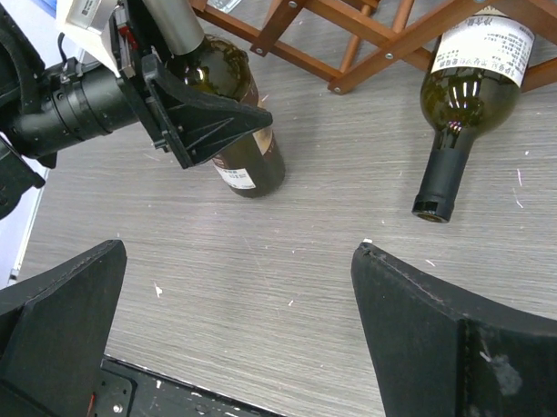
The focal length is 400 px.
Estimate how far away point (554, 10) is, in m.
0.280
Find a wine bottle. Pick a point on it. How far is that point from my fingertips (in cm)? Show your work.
Where the fingertips would meet: at (234, 251), depth ≈ 14.9 cm
Wine bottle: at (473, 78), depth ≈ 30.2 cm
Ahead = object depth - fingertip depth = 30.2 - 14.9 = 15.3 cm
Right of the fingertips ≈ 18.2 cm
Down from the fingertips ≈ -11.5 cm
Total distance = √(ahead² + right² + down²) = √(15.3² + 18.2² + (-11.5)²) = 26.4 cm
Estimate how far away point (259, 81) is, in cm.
54.8
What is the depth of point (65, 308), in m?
0.102
